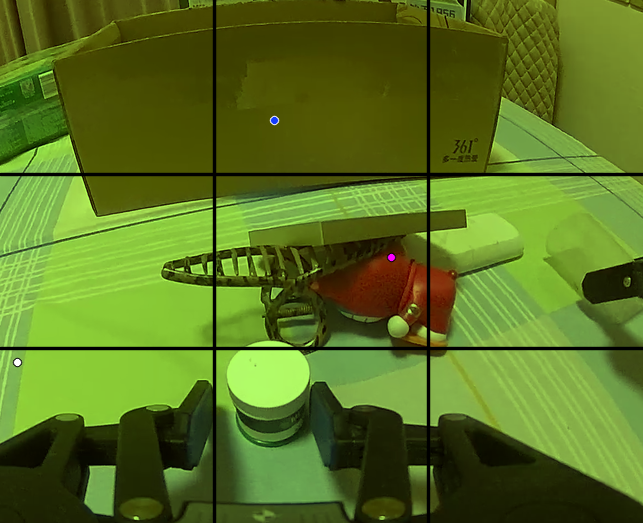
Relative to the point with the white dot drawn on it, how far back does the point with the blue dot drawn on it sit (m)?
0.099
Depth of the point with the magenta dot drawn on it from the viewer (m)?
0.188
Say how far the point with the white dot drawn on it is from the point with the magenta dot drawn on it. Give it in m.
0.204
